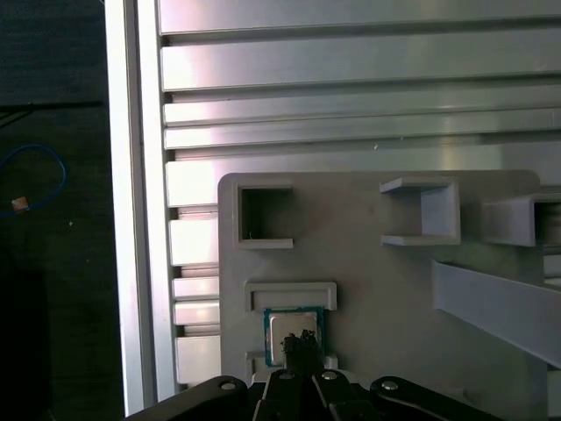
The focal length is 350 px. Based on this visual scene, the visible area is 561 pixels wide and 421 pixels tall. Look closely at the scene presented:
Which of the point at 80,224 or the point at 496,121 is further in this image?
the point at 80,224

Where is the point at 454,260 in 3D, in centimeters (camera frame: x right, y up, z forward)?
(11.6, -3.1, 23.1)

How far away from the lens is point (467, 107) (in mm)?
240

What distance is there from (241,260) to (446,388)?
16.1cm

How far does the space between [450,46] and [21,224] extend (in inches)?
50.02

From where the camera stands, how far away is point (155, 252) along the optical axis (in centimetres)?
23.6

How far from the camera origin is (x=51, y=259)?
107.9 cm

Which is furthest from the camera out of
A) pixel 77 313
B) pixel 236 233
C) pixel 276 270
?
pixel 77 313

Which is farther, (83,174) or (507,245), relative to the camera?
(83,174)

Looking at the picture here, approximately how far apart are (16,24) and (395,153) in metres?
1.386

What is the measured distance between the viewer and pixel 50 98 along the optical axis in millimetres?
1095

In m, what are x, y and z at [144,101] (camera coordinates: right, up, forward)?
(-0.094, 0.078, 0.238)

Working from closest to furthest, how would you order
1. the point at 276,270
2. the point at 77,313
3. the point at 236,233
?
the point at 236,233, the point at 276,270, the point at 77,313

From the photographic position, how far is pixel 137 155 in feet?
0.784

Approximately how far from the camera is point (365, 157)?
0.237m

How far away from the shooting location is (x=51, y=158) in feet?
3.586

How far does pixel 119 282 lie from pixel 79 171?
102.4 centimetres

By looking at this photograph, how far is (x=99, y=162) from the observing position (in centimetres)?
109.1

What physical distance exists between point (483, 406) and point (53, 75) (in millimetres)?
1352

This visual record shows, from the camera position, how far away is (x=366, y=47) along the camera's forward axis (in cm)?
23.9

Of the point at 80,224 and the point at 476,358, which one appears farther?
the point at 80,224

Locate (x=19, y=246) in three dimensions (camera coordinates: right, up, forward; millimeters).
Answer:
(-822, -98, 1079)

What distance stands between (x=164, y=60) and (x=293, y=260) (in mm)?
163
